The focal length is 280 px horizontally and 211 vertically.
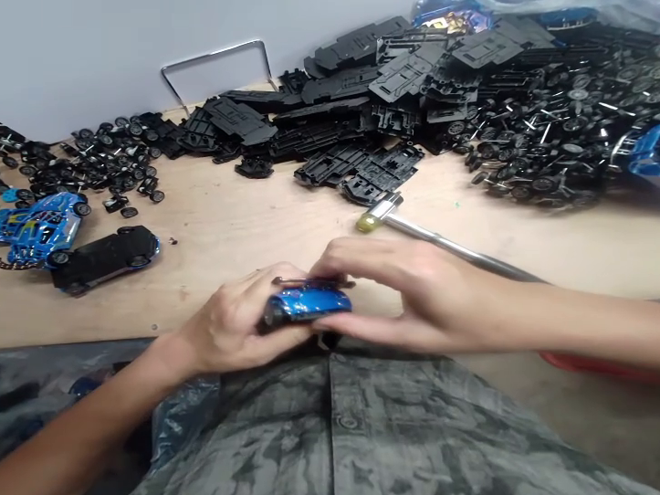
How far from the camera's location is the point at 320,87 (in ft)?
1.255

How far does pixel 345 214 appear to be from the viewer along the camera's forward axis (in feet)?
1.139

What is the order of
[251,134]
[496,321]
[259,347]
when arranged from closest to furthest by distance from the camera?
[496,321] → [259,347] → [251,134]

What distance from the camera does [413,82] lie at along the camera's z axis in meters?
0.355

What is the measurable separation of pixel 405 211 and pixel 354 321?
0.220 meters

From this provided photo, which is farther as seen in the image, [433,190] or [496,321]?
[433,190]

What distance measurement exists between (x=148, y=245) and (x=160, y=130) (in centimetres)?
25.5

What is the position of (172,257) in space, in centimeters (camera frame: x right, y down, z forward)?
(-19.5, 1.7, 32.4)

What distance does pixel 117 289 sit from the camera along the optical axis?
0.307 meters

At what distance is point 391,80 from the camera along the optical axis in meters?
0.347

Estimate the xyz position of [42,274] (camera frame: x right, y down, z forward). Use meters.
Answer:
(-0.368, 0.048, 0.310)

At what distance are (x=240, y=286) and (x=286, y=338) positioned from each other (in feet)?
0.191

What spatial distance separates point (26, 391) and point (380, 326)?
1.479m

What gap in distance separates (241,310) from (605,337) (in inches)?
7.70

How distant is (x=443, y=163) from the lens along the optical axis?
0.379m

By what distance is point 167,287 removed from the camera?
31.0 centimetres

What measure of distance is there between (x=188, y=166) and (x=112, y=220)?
14.4cm

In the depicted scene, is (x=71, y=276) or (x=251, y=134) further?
(x=251, y=134)

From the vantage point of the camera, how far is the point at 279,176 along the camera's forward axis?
1.194 feet

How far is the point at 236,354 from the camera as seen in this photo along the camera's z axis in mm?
197

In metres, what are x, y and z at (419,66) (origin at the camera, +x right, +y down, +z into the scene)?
(0.107, -0.296, 0.361)

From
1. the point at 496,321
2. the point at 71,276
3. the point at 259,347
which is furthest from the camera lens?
the point at 71,276
